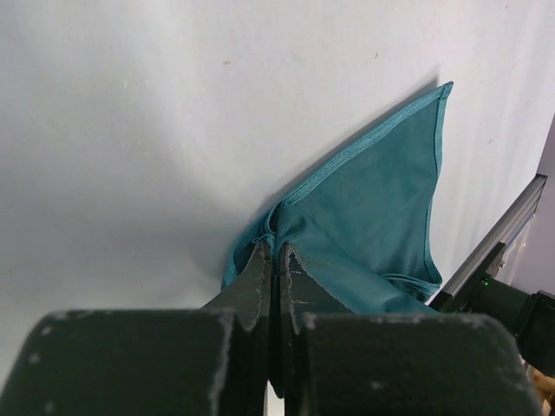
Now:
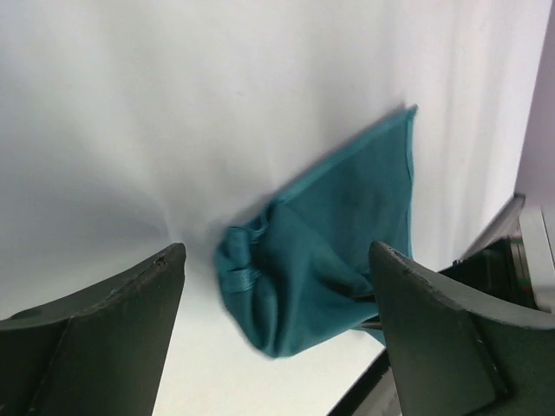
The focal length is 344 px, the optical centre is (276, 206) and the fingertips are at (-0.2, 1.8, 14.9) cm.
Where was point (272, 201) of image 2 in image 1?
[280, 202]
